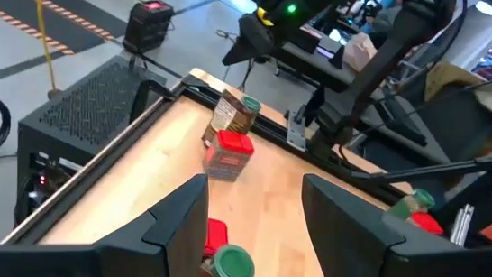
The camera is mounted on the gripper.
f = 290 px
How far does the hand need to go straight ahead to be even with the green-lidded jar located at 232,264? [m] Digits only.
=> 0.133
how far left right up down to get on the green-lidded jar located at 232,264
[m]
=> left: 0.006; down: 0.159
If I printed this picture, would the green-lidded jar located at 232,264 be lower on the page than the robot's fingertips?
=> yes
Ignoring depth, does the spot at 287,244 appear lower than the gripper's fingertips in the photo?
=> yes
